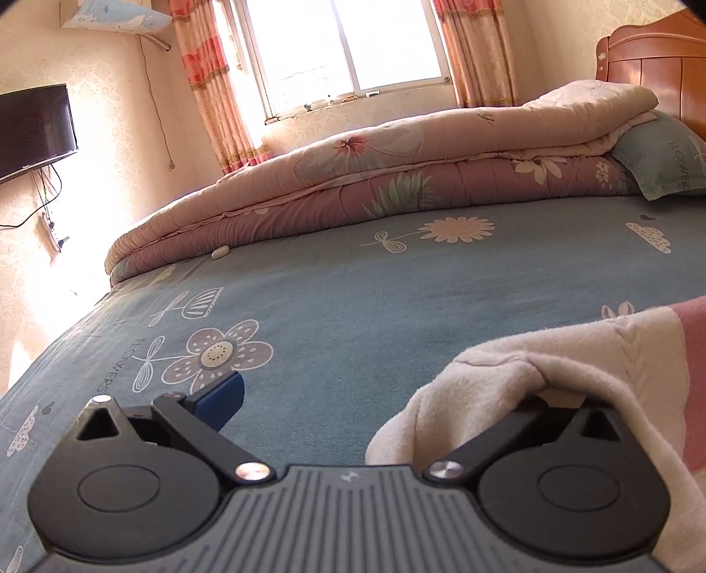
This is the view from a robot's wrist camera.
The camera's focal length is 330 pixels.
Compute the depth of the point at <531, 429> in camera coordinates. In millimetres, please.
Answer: 79 mm
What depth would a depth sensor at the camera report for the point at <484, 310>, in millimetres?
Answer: 375 mm
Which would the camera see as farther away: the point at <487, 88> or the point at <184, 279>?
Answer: the point at <487, 88>
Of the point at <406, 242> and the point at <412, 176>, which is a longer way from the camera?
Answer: the point at <412, 176>
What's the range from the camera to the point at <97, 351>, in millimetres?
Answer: 535 mm
